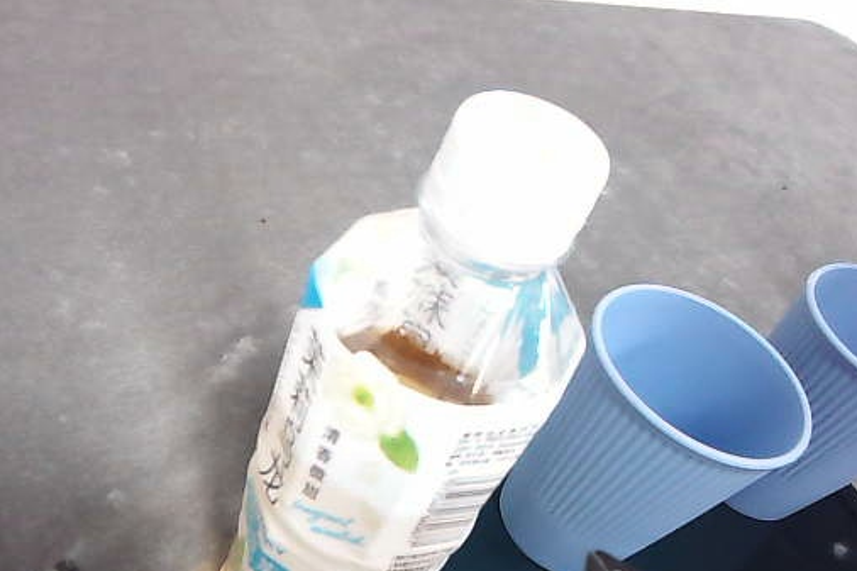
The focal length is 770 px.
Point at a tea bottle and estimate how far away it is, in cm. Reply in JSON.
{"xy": [392, 444], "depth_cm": 16.2}
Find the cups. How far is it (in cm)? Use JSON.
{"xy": [663, 427], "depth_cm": 24.7}
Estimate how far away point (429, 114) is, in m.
0.56
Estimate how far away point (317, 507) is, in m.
0.19
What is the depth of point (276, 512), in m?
0.20
